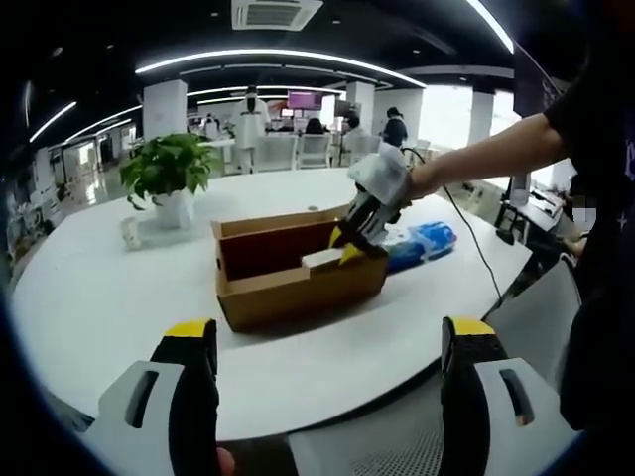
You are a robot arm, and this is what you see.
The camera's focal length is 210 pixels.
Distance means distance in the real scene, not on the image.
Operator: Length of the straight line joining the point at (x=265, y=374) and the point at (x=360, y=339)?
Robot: Around 15.8 centimeters.
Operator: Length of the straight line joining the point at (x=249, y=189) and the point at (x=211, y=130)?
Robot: Around 477.4 centimeters.
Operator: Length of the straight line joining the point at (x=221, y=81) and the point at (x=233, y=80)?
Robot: Around 37.1 centimeters.
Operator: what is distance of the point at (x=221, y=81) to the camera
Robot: Around 447.4 centimeters.
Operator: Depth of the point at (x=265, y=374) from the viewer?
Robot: Around 23.6 centimeters.
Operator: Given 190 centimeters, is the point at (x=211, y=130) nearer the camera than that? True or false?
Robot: False.
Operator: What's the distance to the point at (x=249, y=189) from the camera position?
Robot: Around 89.1 centimeters.
